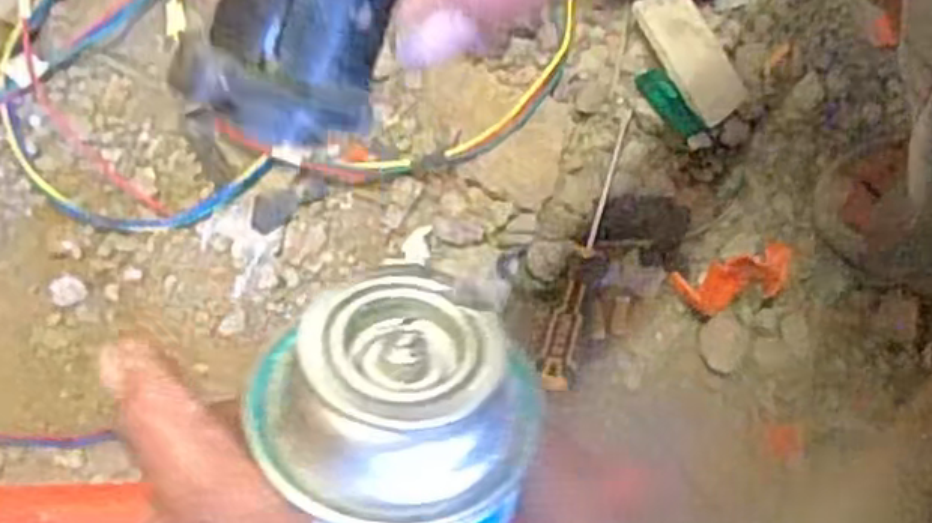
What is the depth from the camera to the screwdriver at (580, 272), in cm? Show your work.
Edge pixels: (625, 112), (561, 391)
Real size parallel to the image plane ≈ 21.3 cm
Size in pixels = √((625 − 561)² + (391 − 112)²) = 286 px
Focal length ≈ 980 px
Distance = focal length × real size / size in pixels = 980 × 21.3 / 286 = 73.0 cm
